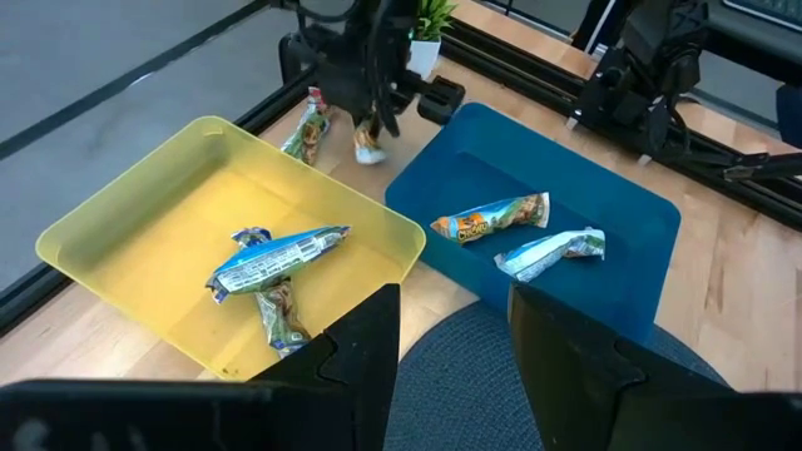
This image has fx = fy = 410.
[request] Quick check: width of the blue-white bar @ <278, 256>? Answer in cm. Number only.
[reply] 4.1
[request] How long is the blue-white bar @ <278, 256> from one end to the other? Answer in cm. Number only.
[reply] 11.6
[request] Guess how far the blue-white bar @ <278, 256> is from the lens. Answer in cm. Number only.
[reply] 35.8
